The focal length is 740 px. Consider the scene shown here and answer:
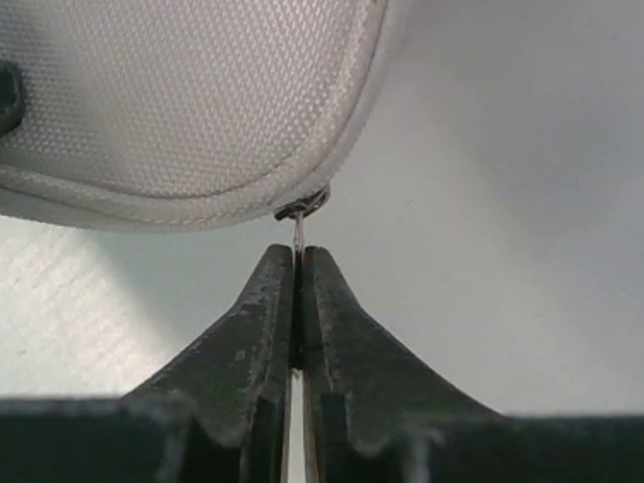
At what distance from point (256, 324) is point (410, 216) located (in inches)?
5.27

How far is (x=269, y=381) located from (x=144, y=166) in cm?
7.1

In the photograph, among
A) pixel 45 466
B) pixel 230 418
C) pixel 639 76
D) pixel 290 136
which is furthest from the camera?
pixel 639 76

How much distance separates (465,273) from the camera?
23.0 centimetres

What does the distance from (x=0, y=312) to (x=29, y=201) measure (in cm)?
11.4

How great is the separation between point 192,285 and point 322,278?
0.410 ft

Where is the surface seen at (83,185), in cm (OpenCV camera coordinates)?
(-4.8, -1.1, 14.6)

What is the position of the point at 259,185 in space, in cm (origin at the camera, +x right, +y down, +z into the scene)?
(-1.2, -1.1, 14.0)

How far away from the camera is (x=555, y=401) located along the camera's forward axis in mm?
234

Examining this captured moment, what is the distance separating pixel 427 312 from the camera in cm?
23.3

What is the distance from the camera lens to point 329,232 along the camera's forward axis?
23.2cm

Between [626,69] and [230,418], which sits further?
[626,69]

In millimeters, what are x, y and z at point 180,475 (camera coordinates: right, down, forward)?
(-6, 10, 34)

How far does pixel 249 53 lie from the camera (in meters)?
0.136

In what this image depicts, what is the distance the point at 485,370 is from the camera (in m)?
0.234

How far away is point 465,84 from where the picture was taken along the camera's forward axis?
0.221 metres

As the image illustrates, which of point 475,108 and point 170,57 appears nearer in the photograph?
point 170,57

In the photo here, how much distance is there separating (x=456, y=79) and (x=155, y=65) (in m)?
0.111

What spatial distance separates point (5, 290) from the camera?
0.806 ft

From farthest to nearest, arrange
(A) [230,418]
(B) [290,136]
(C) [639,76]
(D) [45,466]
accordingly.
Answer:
(C) [639,76]
(B) [290,136]
(A) [230,418]
(D) [45,466]

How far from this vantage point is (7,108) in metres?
0.137

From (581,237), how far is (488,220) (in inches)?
1.10

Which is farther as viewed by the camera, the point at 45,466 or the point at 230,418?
the point at 230,418
